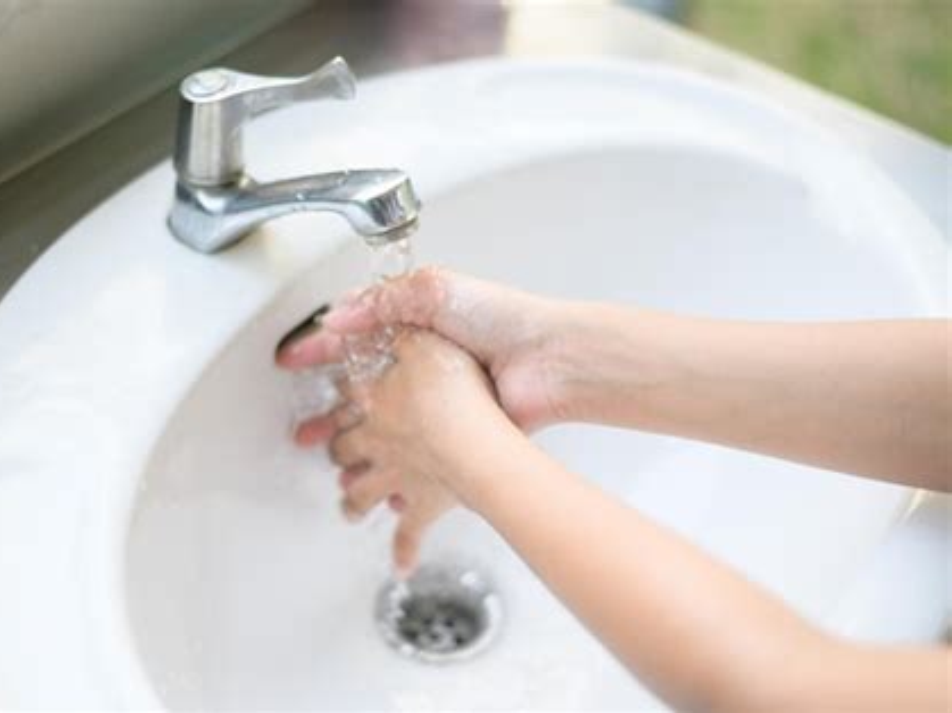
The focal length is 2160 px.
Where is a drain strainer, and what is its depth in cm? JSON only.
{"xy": [439, 614], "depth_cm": 112.1}
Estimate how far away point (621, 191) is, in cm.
114.7
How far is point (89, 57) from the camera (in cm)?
105.9
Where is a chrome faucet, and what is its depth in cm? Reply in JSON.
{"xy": [253, 203], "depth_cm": 99.9}
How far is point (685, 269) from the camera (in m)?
1.166
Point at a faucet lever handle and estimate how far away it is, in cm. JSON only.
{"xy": [235, 110], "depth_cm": 97.5}
